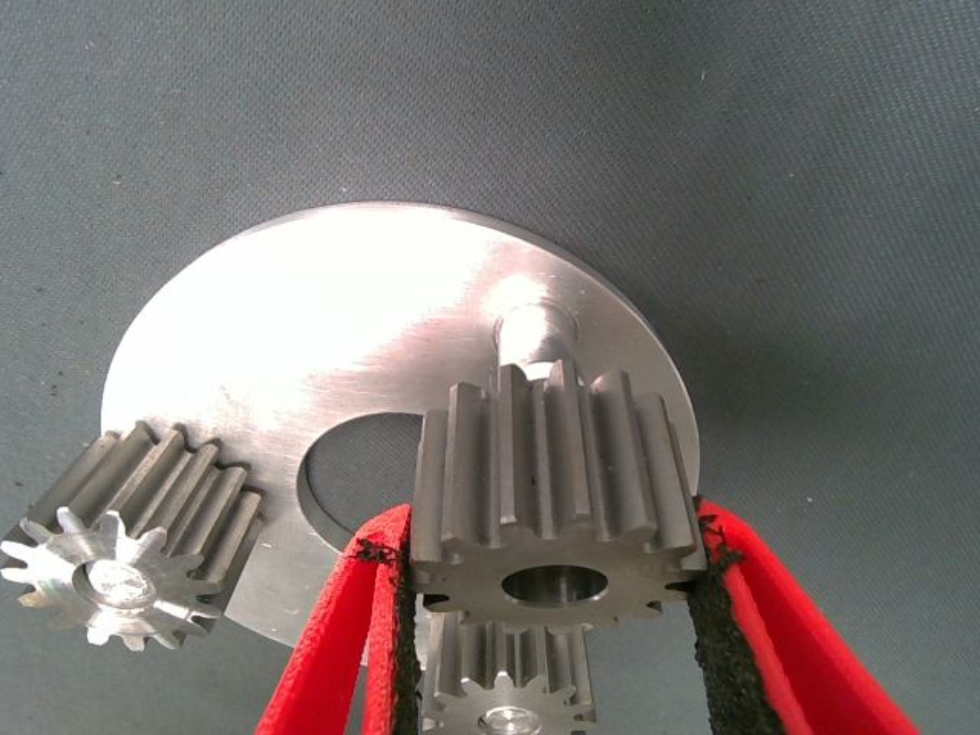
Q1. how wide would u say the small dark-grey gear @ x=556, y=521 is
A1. 37 millimetres

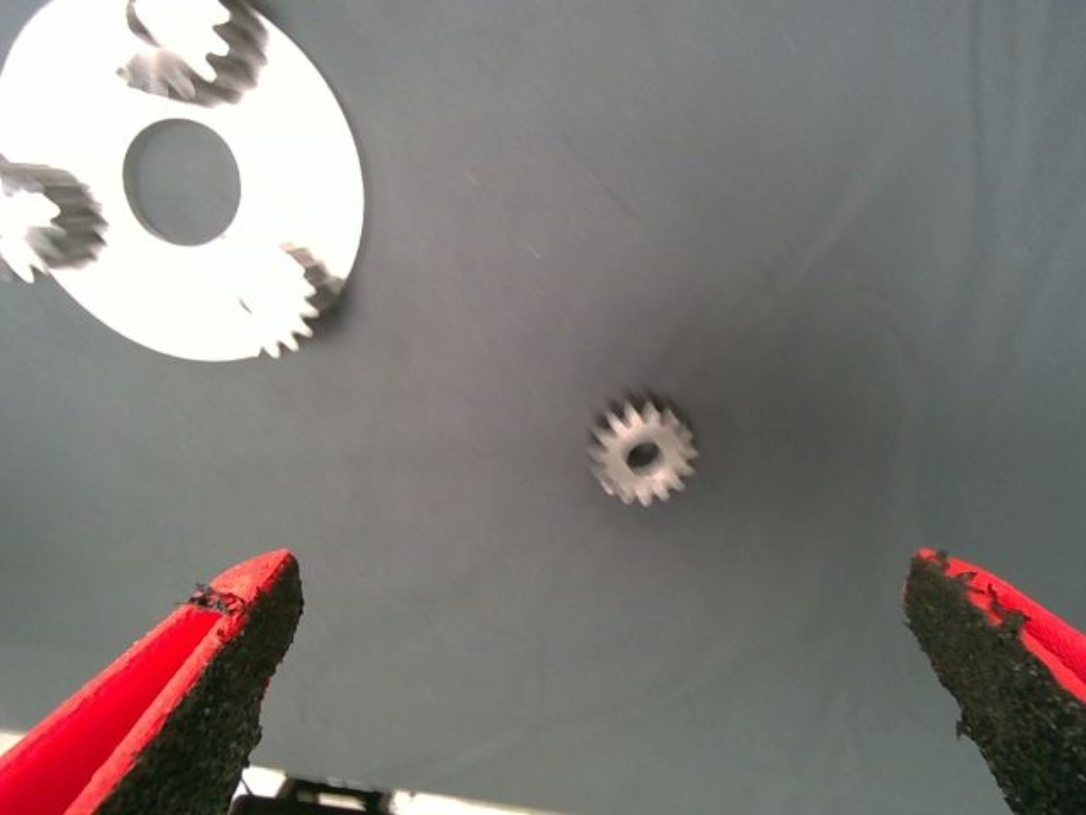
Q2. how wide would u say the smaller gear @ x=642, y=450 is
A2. 41 millimetres

